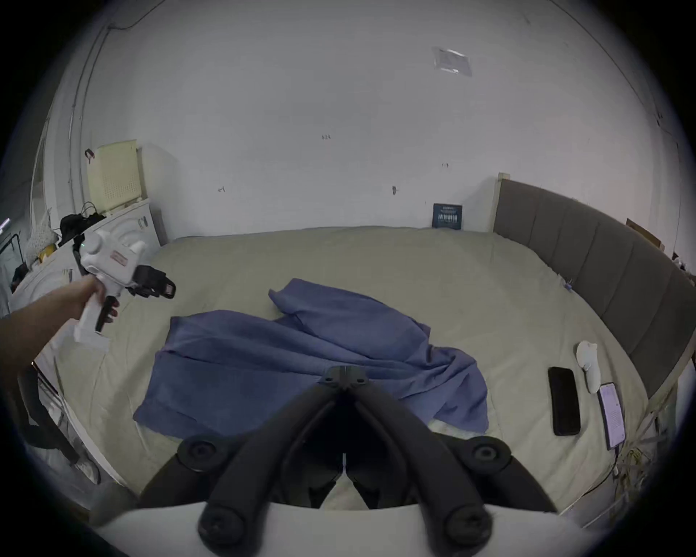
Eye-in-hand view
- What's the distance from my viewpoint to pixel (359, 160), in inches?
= 35.8
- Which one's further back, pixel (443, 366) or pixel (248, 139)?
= pixel (248, 139)
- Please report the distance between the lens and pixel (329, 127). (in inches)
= 32.4
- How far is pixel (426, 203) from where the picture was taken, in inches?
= 39.4
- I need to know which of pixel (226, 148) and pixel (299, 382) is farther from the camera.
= pixel (226, 148)
